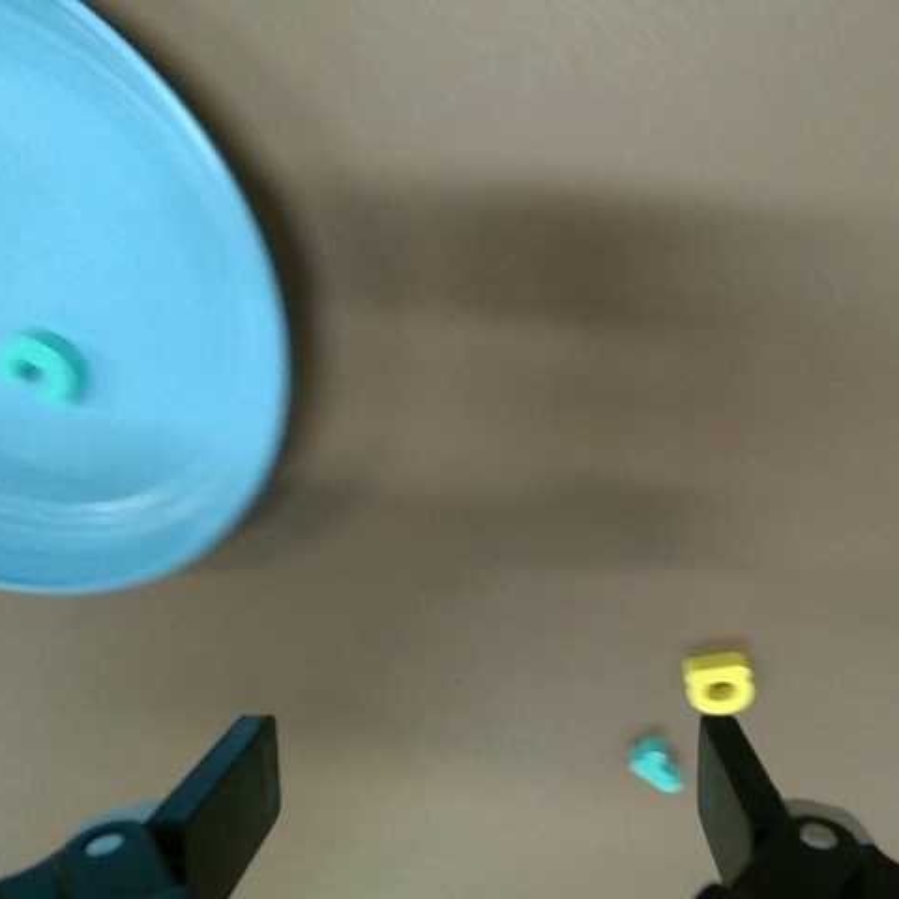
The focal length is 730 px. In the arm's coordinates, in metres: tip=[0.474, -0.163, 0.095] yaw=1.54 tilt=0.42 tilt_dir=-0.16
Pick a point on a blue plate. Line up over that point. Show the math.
Blue plate: at (111, 347)
Where the gripper would land: (521, 493)
Gap right in the picture ≈ -0.130 m
Gap up in the picture ≈ 0.056 m
Picture right, in the arm's axes = (cos(yaw), sin(yaw)) = (cos(1.54), sin(1.54)) = (0.031, 1.000)
Picture up, in the arm's axes = (-sin(yaw), cos(yaw)) = (-1.000, 0.031)
Move = gap right × picture right + gap up × picture up = -0.130 × (0.031, 1.000) + 0.056 × (-1.000, 0.031) = (-0.060, -0.128) m
New position = tip + move = (0.474, -0.163) + (-0.060, -0.128) = (0.414, -0.291) m
Length of the move = √((-0.060)² + (-0.128)²) = 0.141 m
Lined up already (within 0.02 m)? 0.141 ≥ 0.02, so no
